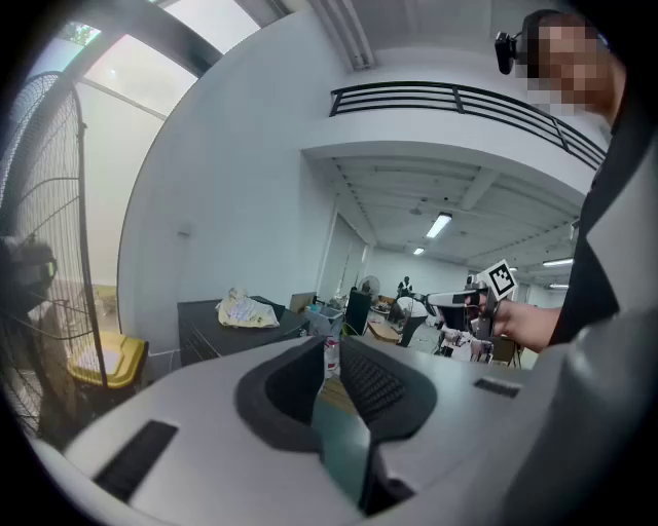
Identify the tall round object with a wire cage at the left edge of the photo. It is a large fan.
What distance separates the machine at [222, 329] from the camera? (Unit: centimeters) 56.7
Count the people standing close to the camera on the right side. One person
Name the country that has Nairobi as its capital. Nairobi is the capital of Kenya.
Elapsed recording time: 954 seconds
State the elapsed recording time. The elapsed recording time is 954 seconds.
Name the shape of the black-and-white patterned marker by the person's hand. Square
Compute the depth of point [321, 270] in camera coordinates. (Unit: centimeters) 250.5
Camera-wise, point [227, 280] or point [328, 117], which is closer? point [227, 280]
